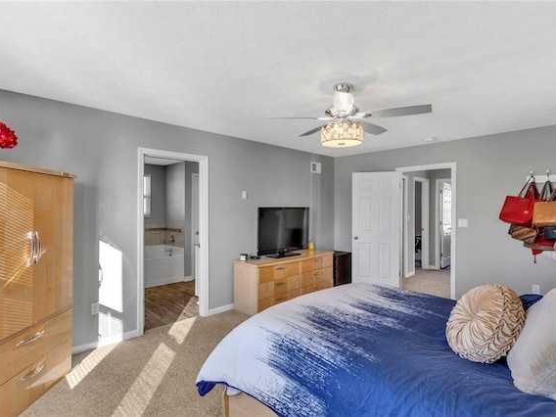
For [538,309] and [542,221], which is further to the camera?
[542,221]

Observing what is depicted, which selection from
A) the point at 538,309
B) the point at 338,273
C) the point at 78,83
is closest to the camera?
the point at 538,309

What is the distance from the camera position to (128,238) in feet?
11.0

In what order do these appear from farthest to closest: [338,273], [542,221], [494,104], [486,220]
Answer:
[338,273], [486,220], [542,221], [494,104]

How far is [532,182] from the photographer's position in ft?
13.1

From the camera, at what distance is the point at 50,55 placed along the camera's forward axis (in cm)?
205

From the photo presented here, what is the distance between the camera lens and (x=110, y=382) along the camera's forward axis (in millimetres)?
2492

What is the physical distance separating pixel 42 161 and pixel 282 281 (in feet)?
9.87

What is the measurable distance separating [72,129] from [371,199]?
430 cm

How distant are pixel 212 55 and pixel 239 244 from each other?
9.29ft

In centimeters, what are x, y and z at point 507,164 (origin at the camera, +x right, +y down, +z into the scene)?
(299, -57, 420)

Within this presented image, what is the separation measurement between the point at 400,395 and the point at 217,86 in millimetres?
2404

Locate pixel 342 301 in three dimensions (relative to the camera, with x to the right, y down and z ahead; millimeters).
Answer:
(489, 708, 2437)

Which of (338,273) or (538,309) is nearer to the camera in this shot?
(538,309)

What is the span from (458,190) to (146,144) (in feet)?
13.9

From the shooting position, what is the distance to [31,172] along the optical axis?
2238 mm

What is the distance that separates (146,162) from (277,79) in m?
4.59

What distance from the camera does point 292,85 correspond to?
2562 millimetres

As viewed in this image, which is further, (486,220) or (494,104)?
(486,220)

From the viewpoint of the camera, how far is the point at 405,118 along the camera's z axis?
11.7 feet

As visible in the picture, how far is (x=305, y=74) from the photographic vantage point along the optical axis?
2361 mm

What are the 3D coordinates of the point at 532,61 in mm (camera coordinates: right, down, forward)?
(1726, -999, 2189)

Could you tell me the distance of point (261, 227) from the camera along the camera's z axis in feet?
15.1
